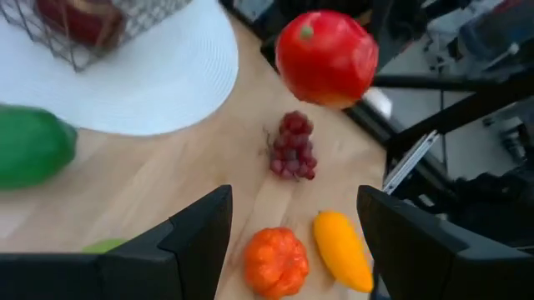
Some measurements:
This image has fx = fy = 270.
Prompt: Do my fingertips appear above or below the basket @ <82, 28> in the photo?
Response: The fingertips appear below the basket @ <82, 28> in the photo.

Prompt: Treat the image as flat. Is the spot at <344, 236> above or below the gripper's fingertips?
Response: In the image, the spot at <344, 236> is below the gripper's fingertips.

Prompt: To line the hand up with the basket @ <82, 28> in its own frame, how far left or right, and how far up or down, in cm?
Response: Go 20cm left and 8cm up.

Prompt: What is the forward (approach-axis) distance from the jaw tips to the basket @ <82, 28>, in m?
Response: Something like 0.21m.

